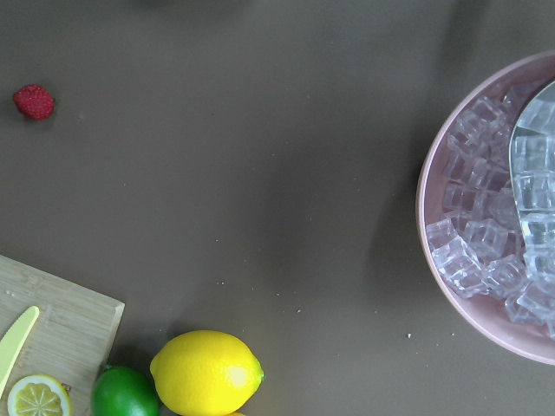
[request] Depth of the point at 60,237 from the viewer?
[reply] The depth of the point at 60,237 is 37.9 cm.
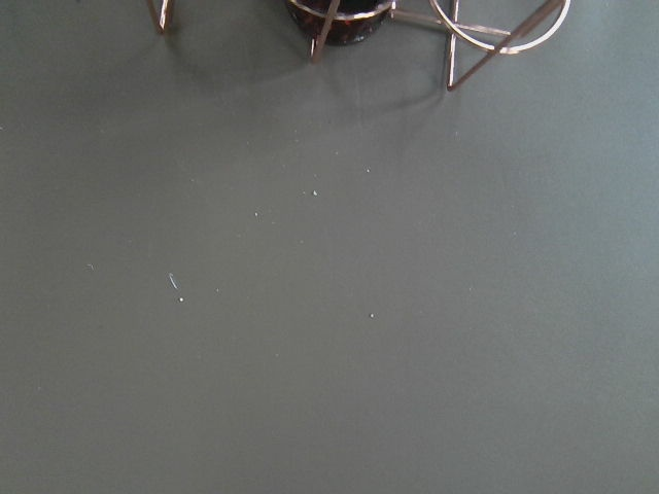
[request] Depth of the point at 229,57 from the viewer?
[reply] The depth of the point at 229,57 is 30.6 cm.
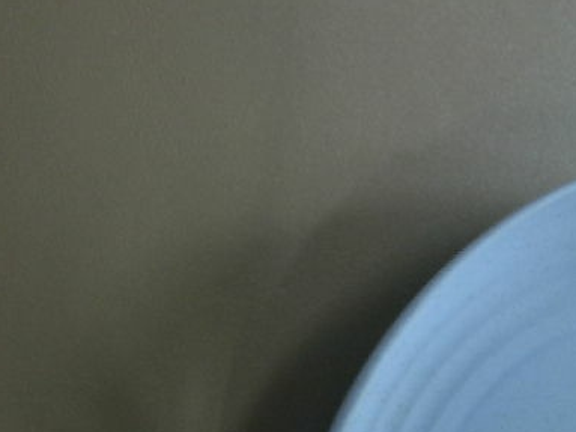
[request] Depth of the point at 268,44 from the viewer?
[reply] The depth of the point at 268,44 is 18.6 cm.
